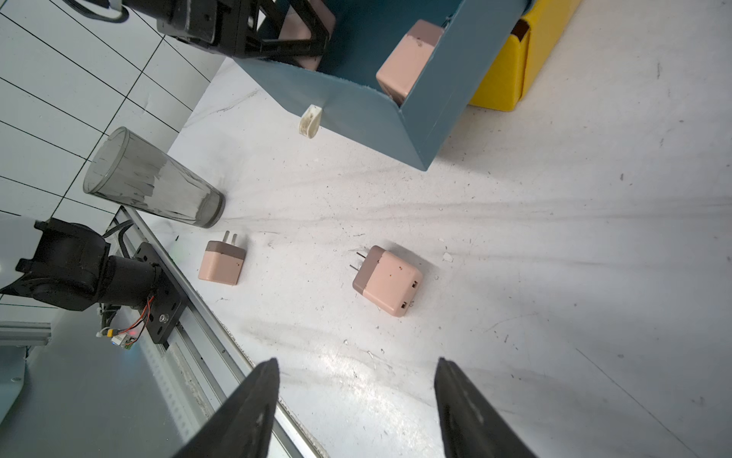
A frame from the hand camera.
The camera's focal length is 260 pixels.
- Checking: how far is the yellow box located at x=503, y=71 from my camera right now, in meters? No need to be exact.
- 0.20m.
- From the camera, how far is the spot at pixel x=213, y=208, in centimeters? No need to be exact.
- 38cm.
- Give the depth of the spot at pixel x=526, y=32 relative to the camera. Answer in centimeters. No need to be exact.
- 18cm.
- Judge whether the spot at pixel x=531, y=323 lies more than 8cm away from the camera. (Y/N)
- Y.
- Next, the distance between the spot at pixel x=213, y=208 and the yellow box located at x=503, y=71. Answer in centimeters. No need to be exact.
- 39cm.
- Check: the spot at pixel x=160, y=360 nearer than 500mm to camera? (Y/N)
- Y.
